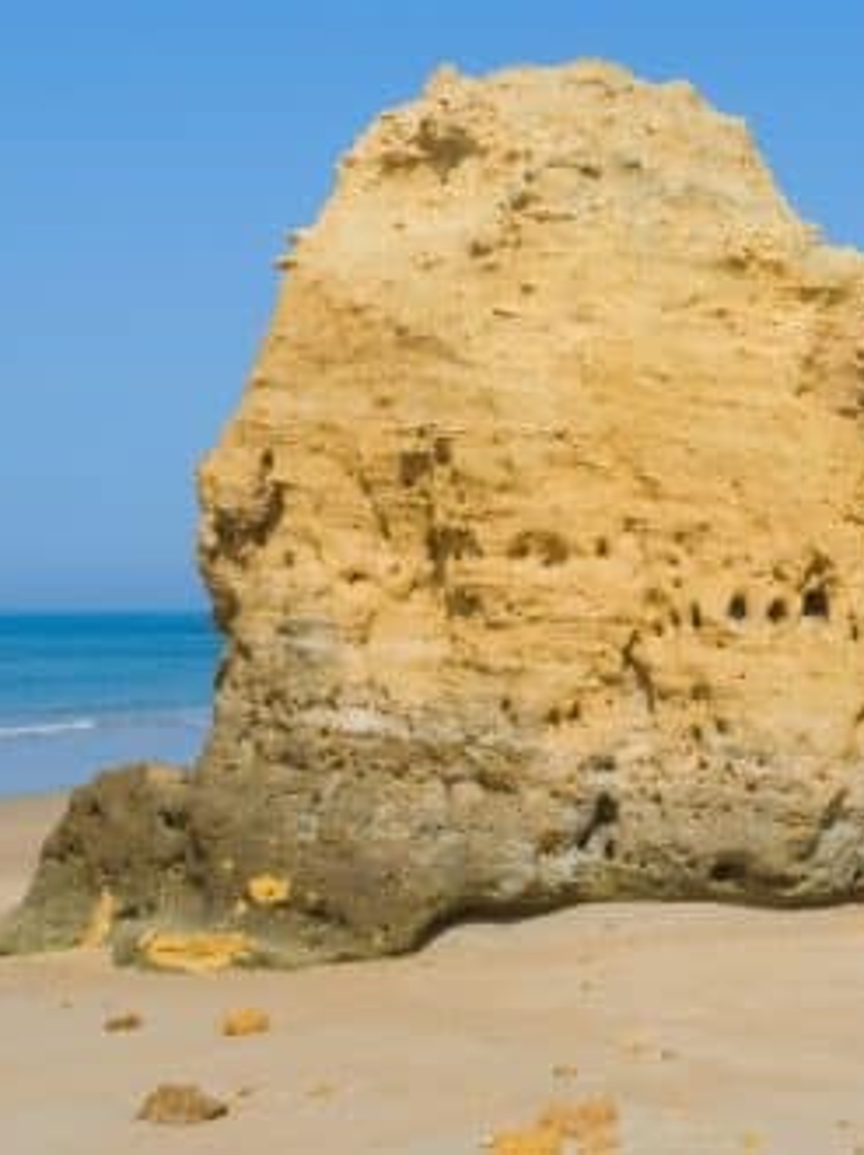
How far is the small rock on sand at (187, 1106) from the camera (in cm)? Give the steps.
Edge pixels: (137, 1107), (230, 1107)
Real size ≈ 23.4 cm
Size in the image = 230 − 137 = 93 px
Focal length ≈ 2300 px
Depth = focal length × real size / size in the image = 2300 × 23.4 / 93 = 578.7 cm
